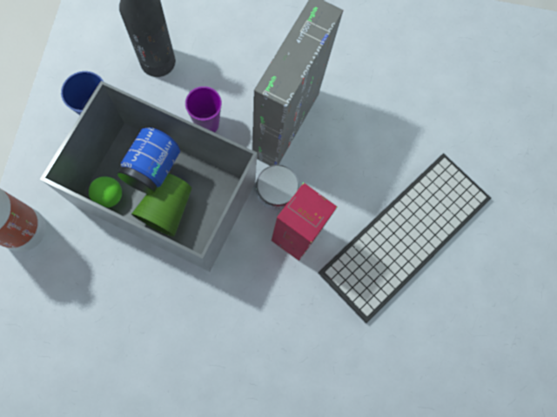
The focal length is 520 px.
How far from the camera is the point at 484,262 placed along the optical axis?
3.347 ft

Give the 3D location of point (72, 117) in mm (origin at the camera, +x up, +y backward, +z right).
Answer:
(187, -1043, -422)

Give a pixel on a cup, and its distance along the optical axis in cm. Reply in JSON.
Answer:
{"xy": [204, 107], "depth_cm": 103.3}

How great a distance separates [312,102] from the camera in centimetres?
103.8

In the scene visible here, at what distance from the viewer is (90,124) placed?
2.979ft

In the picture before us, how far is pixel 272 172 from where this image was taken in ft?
3.291

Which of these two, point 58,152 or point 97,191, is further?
point 97,191

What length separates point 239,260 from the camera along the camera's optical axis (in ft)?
3.255

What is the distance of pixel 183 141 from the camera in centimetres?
97.8

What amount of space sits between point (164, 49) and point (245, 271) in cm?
46.0

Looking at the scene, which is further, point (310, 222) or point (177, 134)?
point (177, 134)

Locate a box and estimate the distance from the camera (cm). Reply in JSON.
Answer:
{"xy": [302, 221], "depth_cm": 81.2}

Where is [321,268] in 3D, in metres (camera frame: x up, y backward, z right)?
(-0.115, -0.985, 0.082)

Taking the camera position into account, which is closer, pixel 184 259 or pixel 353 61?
pixel 184 259

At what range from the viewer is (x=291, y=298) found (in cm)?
98.0

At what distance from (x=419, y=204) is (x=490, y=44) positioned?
412mm

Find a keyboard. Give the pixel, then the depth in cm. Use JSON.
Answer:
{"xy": [404, 237], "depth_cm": 100.9}

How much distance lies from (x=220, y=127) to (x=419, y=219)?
43.8cm

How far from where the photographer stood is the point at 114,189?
3.139 feet

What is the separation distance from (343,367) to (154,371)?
1.135 ft
